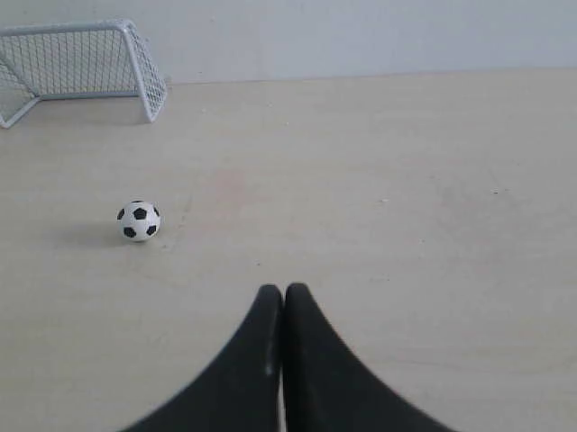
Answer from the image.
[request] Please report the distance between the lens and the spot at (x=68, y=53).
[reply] ~62.5 centimetres
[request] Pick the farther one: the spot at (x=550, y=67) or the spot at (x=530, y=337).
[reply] the spot at (x=550, y=67)
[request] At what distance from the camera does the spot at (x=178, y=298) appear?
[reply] ~33.9 centimetres
